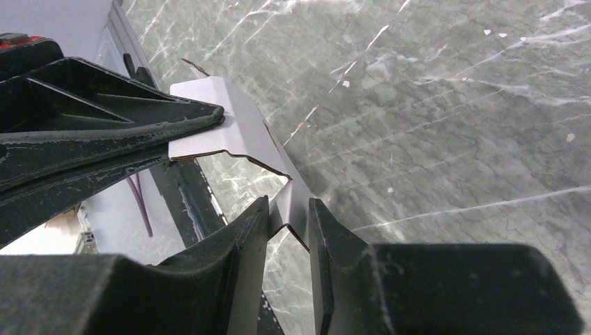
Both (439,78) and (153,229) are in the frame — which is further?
(153,229)

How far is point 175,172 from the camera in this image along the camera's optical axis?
0.505 meters

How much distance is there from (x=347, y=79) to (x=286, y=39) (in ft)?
0.318

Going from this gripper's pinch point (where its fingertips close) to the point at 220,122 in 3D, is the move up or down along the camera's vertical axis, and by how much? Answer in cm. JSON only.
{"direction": "up", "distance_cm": 3.9}

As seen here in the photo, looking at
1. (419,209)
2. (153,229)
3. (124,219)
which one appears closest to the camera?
(419,209)

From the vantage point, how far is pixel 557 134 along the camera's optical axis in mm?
202

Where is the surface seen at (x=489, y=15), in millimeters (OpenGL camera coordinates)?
(140, 111, -222)

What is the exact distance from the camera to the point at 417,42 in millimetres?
255

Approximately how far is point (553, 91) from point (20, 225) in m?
0.299

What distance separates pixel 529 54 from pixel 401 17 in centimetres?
10.3

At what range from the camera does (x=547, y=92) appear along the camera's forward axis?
204 millimetres

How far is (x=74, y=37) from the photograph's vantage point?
0.638 meters

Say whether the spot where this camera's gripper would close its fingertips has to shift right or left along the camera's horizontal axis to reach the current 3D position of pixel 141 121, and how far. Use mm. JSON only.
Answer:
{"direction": "left", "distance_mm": 62}

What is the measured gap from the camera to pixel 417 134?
0.851 feet

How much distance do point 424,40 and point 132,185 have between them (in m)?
0.581

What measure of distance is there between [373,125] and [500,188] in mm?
114

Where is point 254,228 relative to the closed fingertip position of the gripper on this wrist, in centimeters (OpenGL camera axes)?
(-1.0, -0.3, 4.3)

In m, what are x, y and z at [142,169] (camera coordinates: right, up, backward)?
(-0.069, -0.001, -0.131)

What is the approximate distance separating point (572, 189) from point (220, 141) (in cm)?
22.7

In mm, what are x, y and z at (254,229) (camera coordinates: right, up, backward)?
(-16, -22, -104)

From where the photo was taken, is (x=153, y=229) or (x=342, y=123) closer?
(x=342, y=123)

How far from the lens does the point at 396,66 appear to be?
26.7cm

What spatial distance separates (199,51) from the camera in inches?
17.67

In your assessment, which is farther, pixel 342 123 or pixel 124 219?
pixel 124 219

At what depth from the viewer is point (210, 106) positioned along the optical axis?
141 mm

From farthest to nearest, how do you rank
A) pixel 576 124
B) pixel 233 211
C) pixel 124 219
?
pixel 124 219 > pixel 233 211 > pixel 576 124

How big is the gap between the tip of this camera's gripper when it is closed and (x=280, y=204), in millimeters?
7
